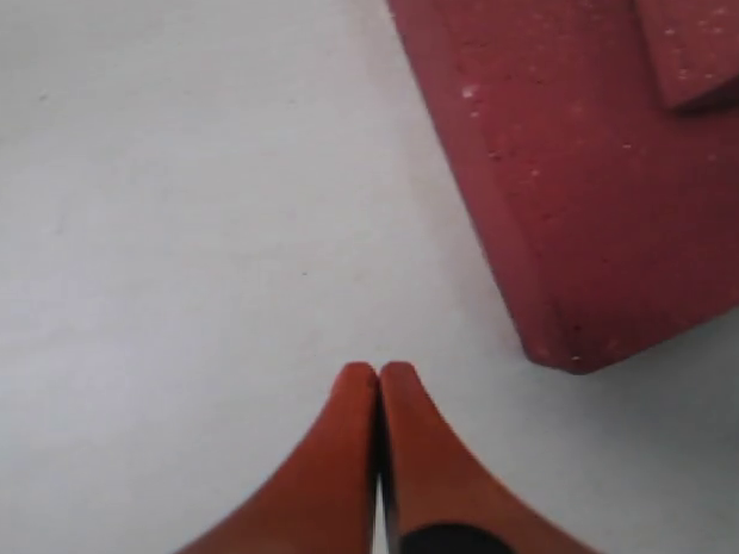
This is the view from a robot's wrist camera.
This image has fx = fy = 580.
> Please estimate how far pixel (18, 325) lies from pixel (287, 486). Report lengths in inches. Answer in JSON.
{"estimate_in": 8.0}
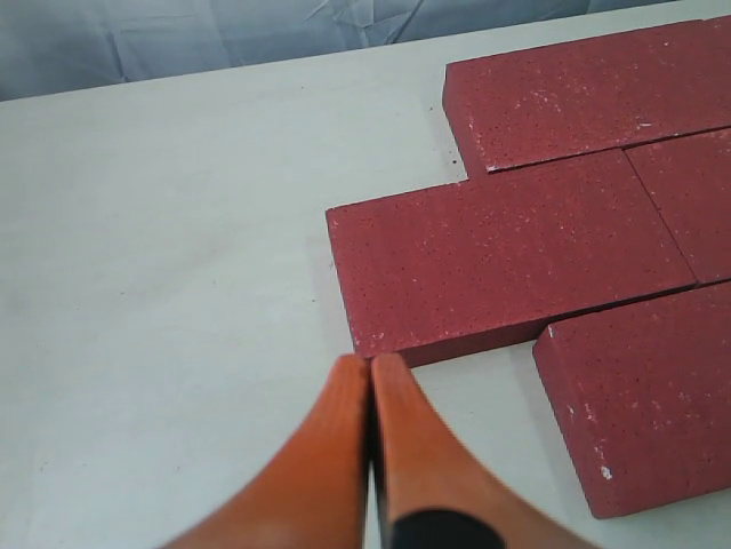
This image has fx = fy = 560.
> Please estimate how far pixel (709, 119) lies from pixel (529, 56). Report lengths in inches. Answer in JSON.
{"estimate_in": 5.9}
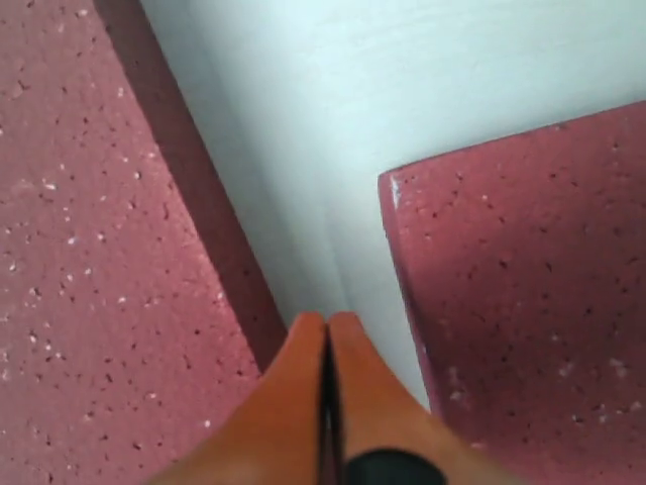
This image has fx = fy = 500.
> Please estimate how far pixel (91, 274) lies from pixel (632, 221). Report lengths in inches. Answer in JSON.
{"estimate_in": 5.5}
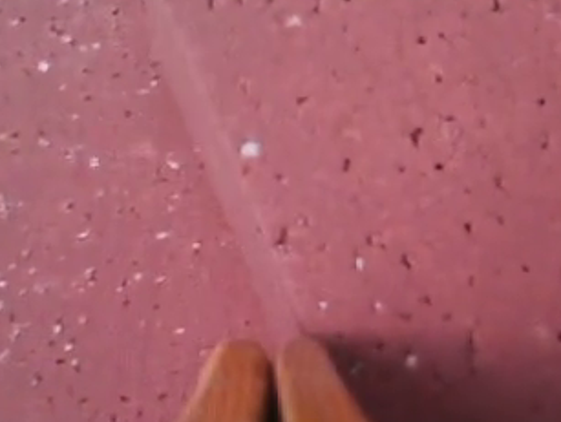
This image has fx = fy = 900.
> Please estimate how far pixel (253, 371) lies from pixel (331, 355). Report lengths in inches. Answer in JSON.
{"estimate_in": 0.9}
